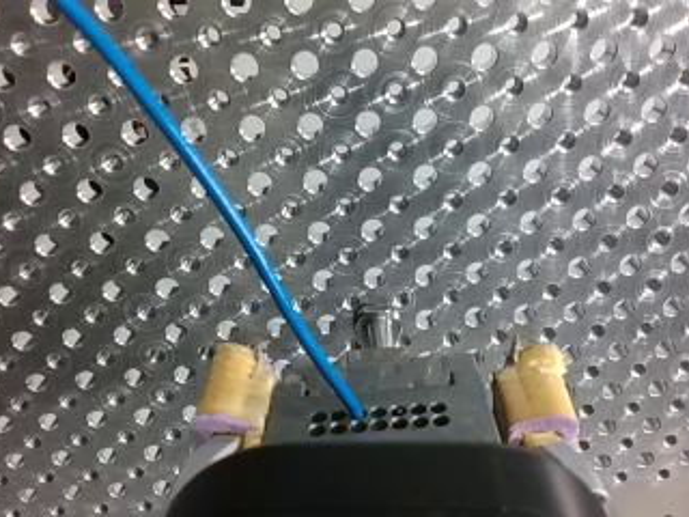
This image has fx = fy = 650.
Prompt: Please report the distance between the lens and the point at (436,401). Give it in inches.
Response: 4.8 in

Prompt: Work out how far the point at (683,382) is from the point at (436,401). Give it in inches.
Response: 7.8 in

Prompt: Looking at this photo, what's the depth of the point at (457,57)? Give it in inches.
Response: 8.5 in

Prompt: Find which of the point at (631,154) and the point at (683,382) lies farther from the camera.
Response: The point at (683,382)

Prompt: What is the true 3D distance from the point at (345,156) to the point at (39,231)? Give it in inches.
Response: 4.5 in

Prompt: Could you estimate how far the point at (39,231) is from the camera? Give it in inches.
Response: 9.6 in

Prompt: Distance of the point at (345,156) from the lens? Give it in inches.
Response: 9.1 in

